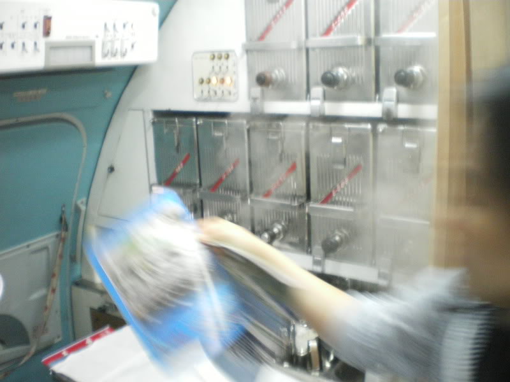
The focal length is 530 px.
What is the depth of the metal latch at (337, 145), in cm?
139.8
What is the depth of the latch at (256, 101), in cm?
149.3
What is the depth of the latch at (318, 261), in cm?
151.6
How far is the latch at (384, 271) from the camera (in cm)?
141.5
